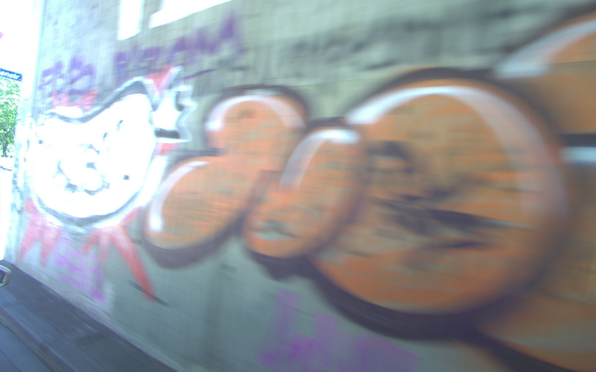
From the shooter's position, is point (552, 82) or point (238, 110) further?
point (238, 110)

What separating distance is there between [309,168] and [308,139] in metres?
0.23

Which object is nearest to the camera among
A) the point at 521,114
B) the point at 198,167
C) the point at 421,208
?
the point at 521,114

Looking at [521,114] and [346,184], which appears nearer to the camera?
[521,114]

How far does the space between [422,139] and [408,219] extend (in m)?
0.38

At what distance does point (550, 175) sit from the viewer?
1.14m

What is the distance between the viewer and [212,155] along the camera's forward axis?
2.17m

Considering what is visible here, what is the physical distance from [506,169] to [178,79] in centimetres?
230

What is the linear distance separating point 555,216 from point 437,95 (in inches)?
25.6

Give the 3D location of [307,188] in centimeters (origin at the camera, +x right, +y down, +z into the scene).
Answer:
(4, -4, 178)

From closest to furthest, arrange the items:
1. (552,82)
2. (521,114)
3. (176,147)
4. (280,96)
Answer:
(552,82) → (521,114) → (280,96) → (176,147)

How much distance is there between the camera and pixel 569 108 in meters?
1.06

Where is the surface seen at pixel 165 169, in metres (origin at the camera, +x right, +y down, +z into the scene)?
(-1.06, -0.19, 2.43)

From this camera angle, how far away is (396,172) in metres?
1.44

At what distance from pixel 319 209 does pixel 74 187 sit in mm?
3018

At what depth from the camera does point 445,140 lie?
1.42 meters

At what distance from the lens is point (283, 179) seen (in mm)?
1878

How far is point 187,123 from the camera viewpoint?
235 cm

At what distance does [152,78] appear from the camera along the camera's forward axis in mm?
2620

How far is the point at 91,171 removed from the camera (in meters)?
3.07

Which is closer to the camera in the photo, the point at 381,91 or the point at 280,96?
the point at 381,91

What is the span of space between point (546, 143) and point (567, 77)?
0.74 feet

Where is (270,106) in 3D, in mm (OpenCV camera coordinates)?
(-181, -536, 1941)
